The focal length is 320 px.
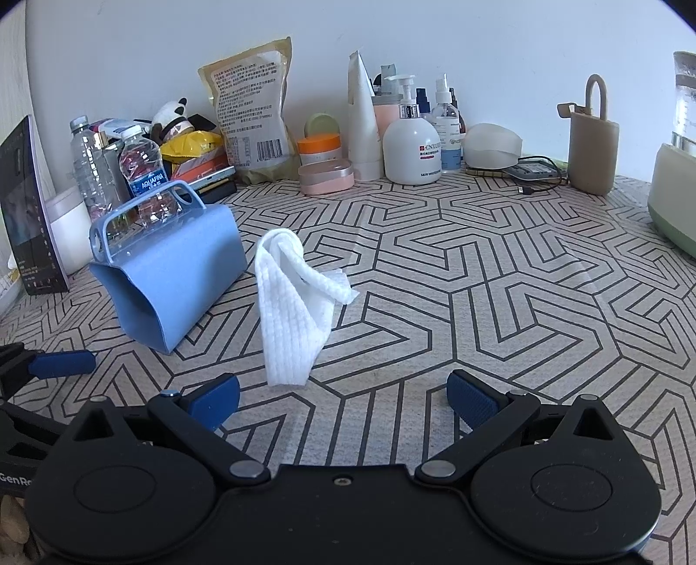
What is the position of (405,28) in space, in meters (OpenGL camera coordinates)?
(0.102, 0.451, -0.384)

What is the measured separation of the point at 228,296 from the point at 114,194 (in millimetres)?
366

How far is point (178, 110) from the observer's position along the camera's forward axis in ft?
1.545

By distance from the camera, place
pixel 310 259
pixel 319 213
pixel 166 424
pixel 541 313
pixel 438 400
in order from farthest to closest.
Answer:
pixel 319 213 > pixel 310 259 > pixel 541 313 > pixel 438 400 > pixel 166 424

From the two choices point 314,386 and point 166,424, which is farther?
point 314,386

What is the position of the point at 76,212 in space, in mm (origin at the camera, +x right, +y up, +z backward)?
(-383, 128, -335)

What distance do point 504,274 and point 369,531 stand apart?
0.722 feet

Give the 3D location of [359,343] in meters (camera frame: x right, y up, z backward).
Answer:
(0.009, -0.024, -0.186)

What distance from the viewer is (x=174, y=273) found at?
0.189 meters

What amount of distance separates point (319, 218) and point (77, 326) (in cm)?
28.2

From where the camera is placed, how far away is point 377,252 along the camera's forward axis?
0.264 m

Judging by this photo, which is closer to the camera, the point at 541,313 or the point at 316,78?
the point at 541,313

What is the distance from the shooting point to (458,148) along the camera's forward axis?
397 mm

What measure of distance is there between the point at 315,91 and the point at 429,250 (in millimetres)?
414

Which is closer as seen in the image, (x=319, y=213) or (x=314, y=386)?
(x=314, y=386)

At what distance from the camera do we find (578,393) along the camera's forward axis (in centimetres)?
13.2

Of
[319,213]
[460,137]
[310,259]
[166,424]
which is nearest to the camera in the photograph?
[166,424]

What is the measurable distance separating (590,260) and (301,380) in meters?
0.252

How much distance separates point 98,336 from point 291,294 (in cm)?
19.3

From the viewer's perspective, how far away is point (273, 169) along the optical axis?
46.1 cm

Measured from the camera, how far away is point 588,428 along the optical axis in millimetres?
68

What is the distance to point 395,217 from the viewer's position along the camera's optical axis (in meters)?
0.316

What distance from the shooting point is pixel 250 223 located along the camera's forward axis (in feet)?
1.171
